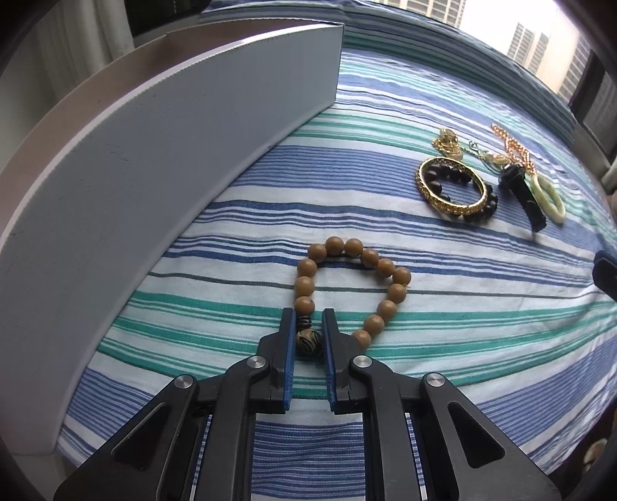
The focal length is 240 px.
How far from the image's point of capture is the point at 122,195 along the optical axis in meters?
0.09

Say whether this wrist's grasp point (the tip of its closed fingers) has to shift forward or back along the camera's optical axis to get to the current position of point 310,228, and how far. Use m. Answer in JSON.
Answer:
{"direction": "forward", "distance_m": 0.024}

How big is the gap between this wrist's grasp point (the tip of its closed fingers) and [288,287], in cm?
2.0

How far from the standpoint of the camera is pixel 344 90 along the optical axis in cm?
25.3

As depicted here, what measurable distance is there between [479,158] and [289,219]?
24.0 centimetres

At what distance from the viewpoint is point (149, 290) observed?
130 millimetres

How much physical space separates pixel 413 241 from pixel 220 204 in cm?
13.9

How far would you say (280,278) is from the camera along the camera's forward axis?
0.14m

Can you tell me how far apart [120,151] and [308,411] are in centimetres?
15.8

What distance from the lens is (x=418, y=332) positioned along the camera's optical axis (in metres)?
0.12

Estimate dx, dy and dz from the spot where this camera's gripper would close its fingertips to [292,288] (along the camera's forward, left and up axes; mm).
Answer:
(5, 8, 16)

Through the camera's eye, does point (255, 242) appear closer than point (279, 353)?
No

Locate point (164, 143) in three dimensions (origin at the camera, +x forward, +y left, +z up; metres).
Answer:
(0.098, 0.074, 0.059)

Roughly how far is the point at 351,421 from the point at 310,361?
0.04m

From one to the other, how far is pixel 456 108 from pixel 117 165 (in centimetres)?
42.0

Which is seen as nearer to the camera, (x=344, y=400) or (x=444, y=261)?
(x=344, y=400)

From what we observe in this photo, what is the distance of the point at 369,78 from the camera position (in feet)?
0.92

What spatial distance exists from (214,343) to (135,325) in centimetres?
5.9

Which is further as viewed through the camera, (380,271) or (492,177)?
(492,177)

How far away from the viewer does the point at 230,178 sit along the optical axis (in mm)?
166

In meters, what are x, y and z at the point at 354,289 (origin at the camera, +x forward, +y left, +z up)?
(0.137, -0.028, -0.020)

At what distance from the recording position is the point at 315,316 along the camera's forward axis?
12.8 centimetres

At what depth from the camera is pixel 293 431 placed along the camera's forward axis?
0.10m

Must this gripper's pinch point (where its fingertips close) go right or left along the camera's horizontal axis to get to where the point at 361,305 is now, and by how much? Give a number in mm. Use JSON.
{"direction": "right", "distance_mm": 32}

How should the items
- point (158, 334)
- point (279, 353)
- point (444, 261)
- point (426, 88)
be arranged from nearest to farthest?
point (279, 353) < point (158, 334) < point (444, 261) < point (426, 88)

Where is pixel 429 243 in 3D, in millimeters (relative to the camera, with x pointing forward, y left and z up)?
(153, -87, 8)

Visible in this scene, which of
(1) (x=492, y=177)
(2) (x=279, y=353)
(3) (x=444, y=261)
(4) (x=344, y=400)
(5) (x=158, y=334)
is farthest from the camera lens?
(1) (x=492, y=177)
